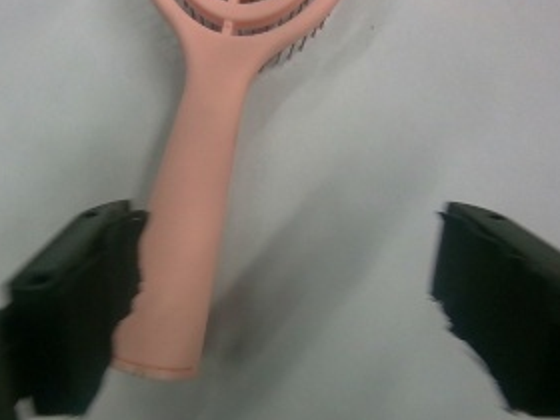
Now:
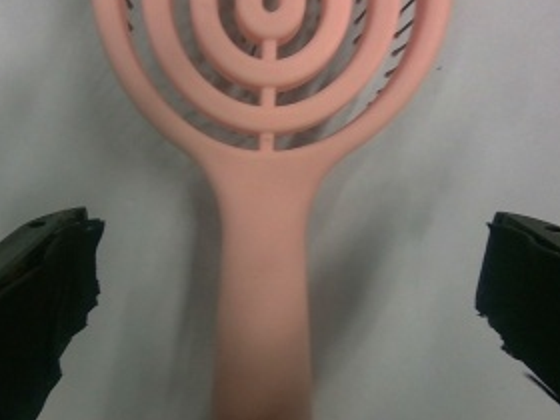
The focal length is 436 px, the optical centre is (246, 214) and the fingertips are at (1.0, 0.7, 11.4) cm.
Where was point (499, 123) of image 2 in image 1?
[412, 76]
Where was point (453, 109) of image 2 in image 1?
[379, 59]
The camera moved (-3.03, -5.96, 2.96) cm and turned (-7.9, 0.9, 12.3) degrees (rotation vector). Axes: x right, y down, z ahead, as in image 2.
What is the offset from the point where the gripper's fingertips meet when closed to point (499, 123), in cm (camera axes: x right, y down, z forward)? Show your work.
Match in image 1: (412, 76)
Lens distortion: small
Corrected for the turn = (412, 76) rotated by (7.9, -0.9, -12.3) degrees = (373, -26)
Shift in y = -26 − 123 = -149 px
Pixels from centre = -26 − 214 = -240 px
Depth = (focal length × move down − pixels from centre × move ahead) ÷ shift = (436 × (-5.96) − (-240) × 2.96) ÷ (-149) = (-2598.56 − (-710.4)) ÷ (-149) = -1888.16 ÷ (-149) = 12.7 cm
Right of the camera = (x − centre x) × depth ÷ focal length = (499 − 246) × 12.7 ÷ 436 = 7.4 cm
Down from the camera = (y − centre y) × depth ÷ focal length = (123 − 214) × 12.7 ÷ 436 = -2.7 cm
Offset = (right, down, depth) − fingertips = (7.4, -2.7, 12.7) − (1.0, 0.7, 11.4) = (6.4, -3.4, 1.3) cm
Between the fingers? no
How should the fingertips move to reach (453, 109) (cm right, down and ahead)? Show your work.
Match in image 1: (379, 59)
Lens distortion: small
Corrected for the turn = (379, 59) rotated by (7.9, -0.9, -12.3) degrees = (335, -38)
Shift in y = -38 − 109 = -147 px
Pixels from centre = -38 − 214 = -252 px
Depth = (focal length × move down − pixels from centre × move ahead) ÷ shift = (436 × (-5.96) − (-252) × 2.96) ÷ (-147) = (-2598.56 − (-745.92)) ÷ (-147) = -1852.64 ÷ (-147) = 12.6 cm
Right of the camera = (x − centre x) × depth ÷ focal length = (453 − 246) × 12.6 ÷ 436 = 6.0 cm
Down from the camera = (y − centre y) × depth ÷ focal length = (109 − 214) × 12.6 ÷ 436 = -3.0 cm
Offset = (right, down, depth) − fingertips = (6.0, -3.0, 12.6) − (1.0, 0.7, 11.4) = (5.0, -3.7, 1.2) cm
Between the fingers? no
